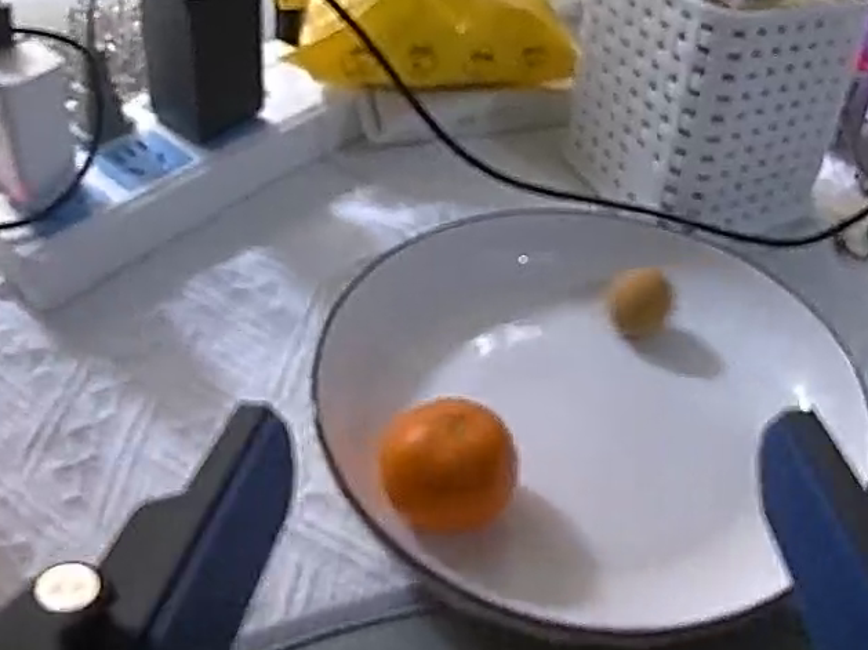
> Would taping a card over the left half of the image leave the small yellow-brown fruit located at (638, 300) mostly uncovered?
yes
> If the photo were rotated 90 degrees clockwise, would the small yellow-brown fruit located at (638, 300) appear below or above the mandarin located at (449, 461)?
below
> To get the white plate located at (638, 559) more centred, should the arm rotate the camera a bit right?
yes
